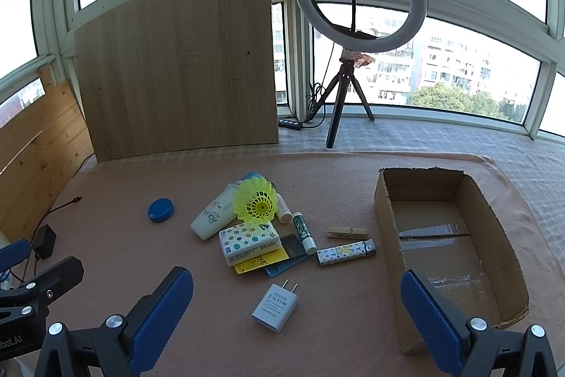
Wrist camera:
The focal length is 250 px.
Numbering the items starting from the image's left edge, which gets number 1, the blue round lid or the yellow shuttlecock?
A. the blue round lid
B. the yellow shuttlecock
A.
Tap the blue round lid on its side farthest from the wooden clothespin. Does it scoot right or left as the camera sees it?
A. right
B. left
A.
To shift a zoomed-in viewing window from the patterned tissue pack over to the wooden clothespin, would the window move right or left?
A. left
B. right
B.
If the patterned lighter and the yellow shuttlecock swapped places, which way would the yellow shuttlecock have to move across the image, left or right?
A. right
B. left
A.
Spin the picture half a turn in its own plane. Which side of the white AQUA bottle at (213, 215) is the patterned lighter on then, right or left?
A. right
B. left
B.
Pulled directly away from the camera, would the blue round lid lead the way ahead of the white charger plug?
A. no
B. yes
B.
